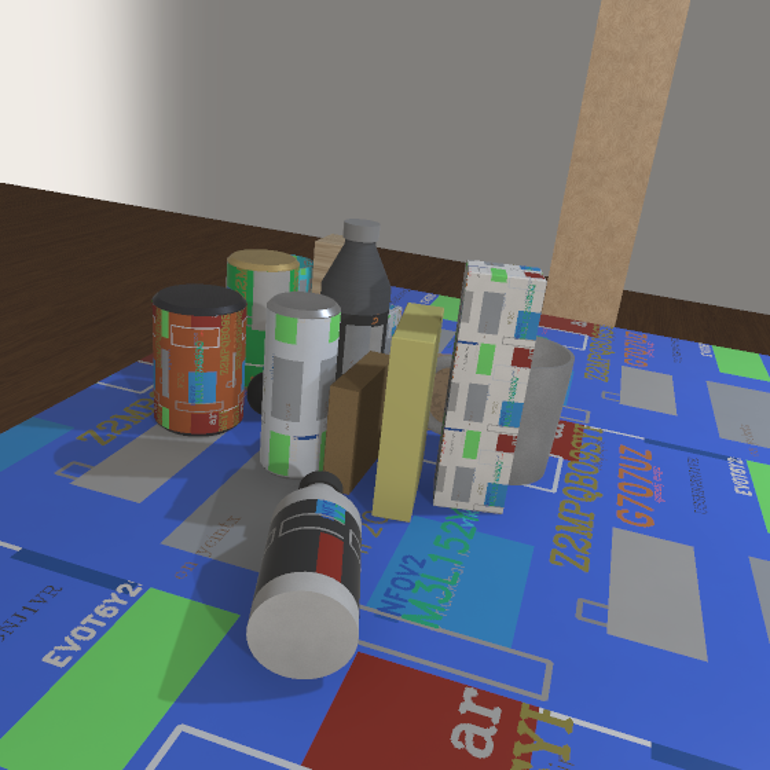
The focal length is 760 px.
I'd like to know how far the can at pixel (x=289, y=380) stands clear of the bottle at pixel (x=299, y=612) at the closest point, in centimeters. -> 5.5
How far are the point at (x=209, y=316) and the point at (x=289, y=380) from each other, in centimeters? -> 9.2
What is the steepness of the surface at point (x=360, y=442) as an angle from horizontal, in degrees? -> 90
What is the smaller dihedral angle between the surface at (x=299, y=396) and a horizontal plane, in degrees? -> 90
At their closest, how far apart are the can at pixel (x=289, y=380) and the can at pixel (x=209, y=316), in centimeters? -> 4.6
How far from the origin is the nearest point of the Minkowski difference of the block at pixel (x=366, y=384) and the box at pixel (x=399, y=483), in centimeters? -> 1.0
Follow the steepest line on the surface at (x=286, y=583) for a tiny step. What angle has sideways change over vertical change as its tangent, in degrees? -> 69
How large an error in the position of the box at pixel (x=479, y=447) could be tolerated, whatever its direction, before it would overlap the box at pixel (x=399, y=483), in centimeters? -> 1.1
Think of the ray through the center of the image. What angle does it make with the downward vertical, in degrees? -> 67
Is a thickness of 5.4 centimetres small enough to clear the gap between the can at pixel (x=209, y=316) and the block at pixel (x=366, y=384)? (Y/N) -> Y
